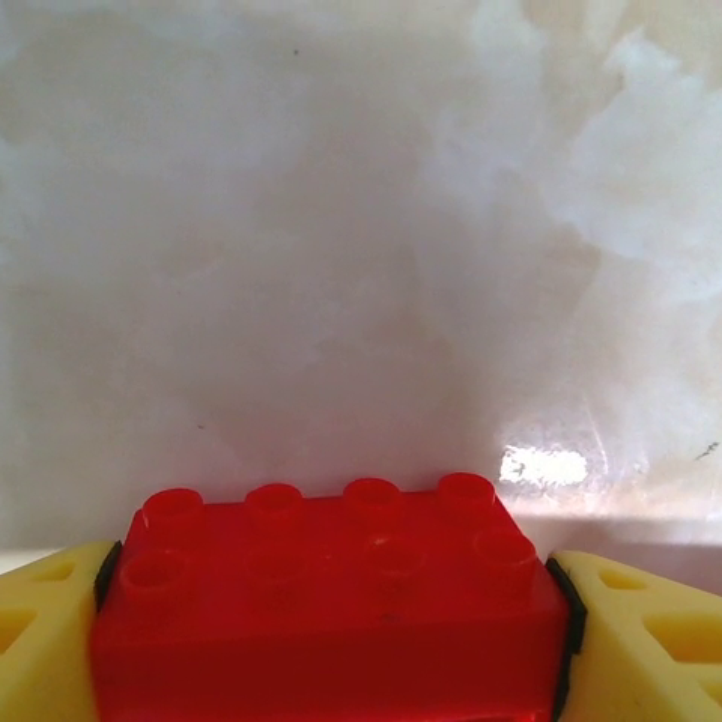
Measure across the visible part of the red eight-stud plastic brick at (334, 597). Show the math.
True span ≈ 6.1 cm
Endpoints: (107, 597), (561, 597)
Span in pixels = 561 − 107 = 454 px
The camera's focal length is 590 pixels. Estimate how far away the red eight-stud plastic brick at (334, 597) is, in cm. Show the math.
Depth = focal length × true span ÷ span in pixels = 590 × 6.1 ÷ 454 = 7.9 cm
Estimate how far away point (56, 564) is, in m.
0.08
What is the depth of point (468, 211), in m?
0.09
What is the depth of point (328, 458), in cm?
10.3
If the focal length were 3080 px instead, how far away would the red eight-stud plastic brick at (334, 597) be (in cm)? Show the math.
Depth = focal length × true span ÷ span in pixels = 3080 × 6.1 ÷ 454 = 41.4 cm
